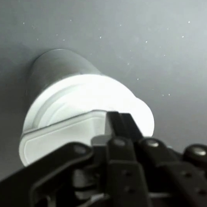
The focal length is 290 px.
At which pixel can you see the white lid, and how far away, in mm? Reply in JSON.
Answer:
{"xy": [86, 92], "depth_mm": 186}

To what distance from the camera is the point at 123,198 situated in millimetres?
86

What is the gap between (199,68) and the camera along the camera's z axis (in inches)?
18.26

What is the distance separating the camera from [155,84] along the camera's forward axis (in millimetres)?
455

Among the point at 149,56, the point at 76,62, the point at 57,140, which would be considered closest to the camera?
the point at 57,140

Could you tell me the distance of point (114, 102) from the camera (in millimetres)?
192

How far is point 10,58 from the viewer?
395 millimetres

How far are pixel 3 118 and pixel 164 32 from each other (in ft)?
0.889

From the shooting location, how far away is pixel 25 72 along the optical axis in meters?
0.404

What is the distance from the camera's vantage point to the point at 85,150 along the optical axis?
0.396ft

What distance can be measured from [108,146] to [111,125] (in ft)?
0.085

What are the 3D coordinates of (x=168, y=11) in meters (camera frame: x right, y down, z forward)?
(0.093, -0.135, 0.429)

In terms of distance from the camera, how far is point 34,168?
10.4cm

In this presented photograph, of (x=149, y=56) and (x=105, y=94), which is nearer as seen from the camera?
(x=105, y=94)

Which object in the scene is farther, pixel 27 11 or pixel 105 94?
pixel 27 11

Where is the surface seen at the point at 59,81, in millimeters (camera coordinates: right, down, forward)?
(-29, -14, 184)

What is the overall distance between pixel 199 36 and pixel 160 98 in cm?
11.0

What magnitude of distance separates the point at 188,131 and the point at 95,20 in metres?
0.238
